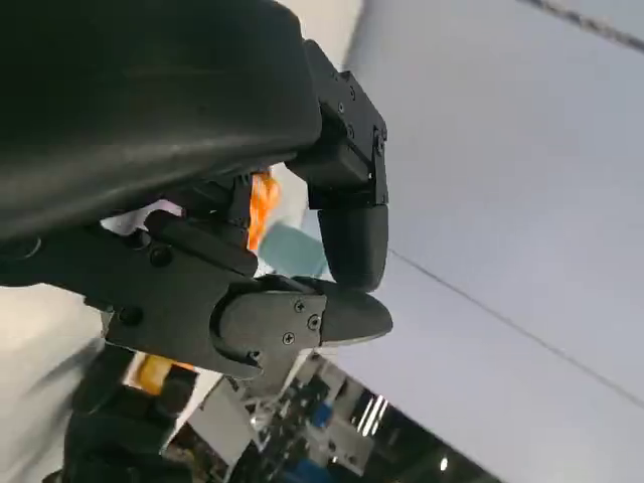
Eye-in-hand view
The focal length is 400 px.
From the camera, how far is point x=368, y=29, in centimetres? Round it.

Roughly 54 cm from the viewpoint.

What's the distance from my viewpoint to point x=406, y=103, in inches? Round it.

That's 22 in.

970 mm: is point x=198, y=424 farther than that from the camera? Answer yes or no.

yes

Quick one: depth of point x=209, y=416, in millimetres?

Estimated at 2297 mm.

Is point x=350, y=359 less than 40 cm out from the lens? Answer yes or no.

no

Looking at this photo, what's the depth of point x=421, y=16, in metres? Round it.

The camera is 0.50 m from point x=421, y=16.

